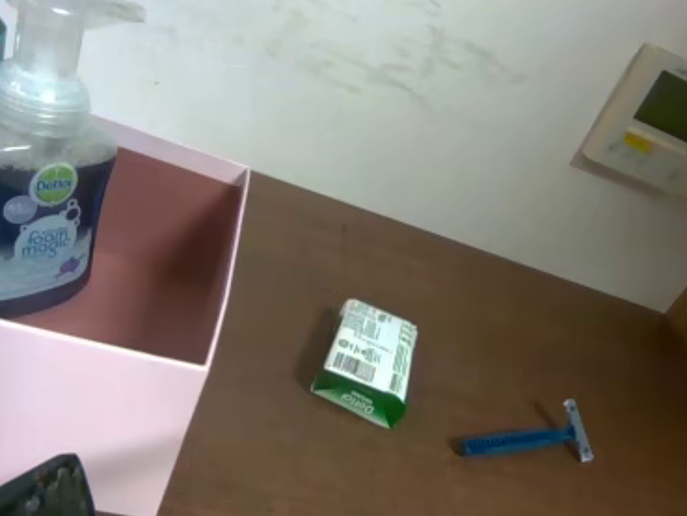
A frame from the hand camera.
The camera sees pixel x=380, y=246 at a depth of 585 millimetres.
Of pixel x=494, y=274 and pixel x=252, y=317, the shallower in depth is pixel x=252, y=317.
Comparing pixel x=265, y=233 with pixel x=101, y=237, the object at greater depth is pixel x=265, y=233.
distance from pixel x=265, y=233 to pixel x=380, y=246 is roughly 122 millimetres
Seen from the camera, pixel x=149, y=125 lies at a depth of 589 millimetres.
In this image, the depth of pixel x=565, y=36 is roughly 562 millimetres.
